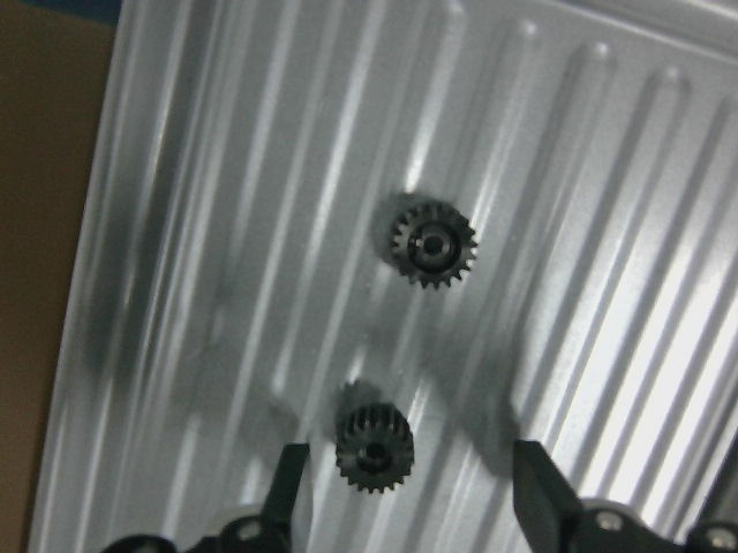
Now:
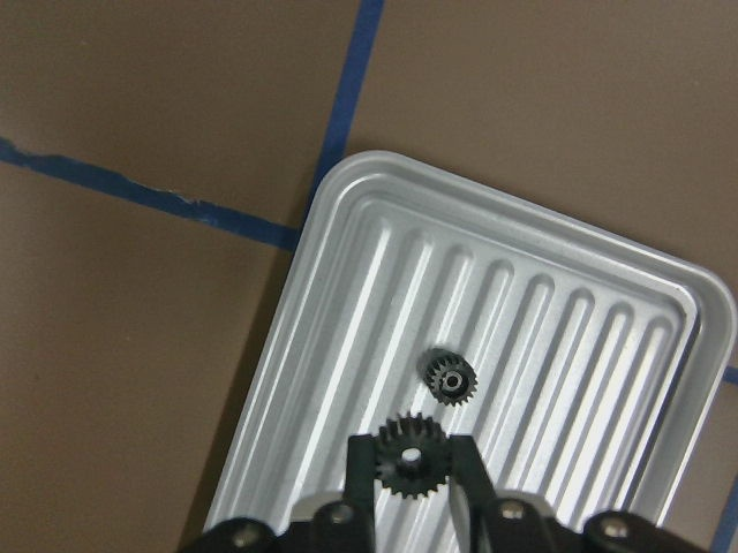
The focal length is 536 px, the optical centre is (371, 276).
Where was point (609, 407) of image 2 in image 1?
[714, 282]
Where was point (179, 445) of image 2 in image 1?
[1, 375]
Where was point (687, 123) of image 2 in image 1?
out of view
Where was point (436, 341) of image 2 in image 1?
[404, 180]
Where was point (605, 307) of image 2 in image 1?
[712, 99]
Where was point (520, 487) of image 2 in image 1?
[560, 422]
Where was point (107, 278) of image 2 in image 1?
out of view
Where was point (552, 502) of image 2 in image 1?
[615, 444]
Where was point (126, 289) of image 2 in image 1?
out of view
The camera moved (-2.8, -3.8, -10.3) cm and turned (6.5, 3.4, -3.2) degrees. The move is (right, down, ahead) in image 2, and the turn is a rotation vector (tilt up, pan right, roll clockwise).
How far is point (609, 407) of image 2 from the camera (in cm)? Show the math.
Match in image 1: (714, 282)
Lens distortion: small
With the camera's turn undone = (714, 282) rotated by (-6.5, -3.4, 3.2) degrees = (671, 360)
Shift in x = 671 − 609 = 62 px
Pixels from centre = 671 − 371 = 300 px
Depth = (focal length × move right − pixels from centre × move ahead) ÷ shift = (536 × (-2.8) − 300 × (-10.3)) ÷ 62 = (-1500.8 − (-3090)) ÷ 62 = 1589.2 ÷ 62 = 25.6 cm
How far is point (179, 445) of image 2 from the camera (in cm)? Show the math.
Match in image 1: (1, 375)
Lens distortion: small
With the camera's turn undone = (1, 375) rotated by (-6.5, -3.4, 3.2) degrees = (-66, 422)
Shift in x = -66 − 179 = -245 px
Pixels from centre = -66 − 371 = -437 px
Depth = (focal length × move right − pixels from centre × move ahead) ÷ shift = (536 × (-2.8) − (-437) × (-10.3)) ÷ (-245) = (-1500.8 − 4501.1) ÷ (-245) = -6001.9 ÷ (-245) = 24.5 cm
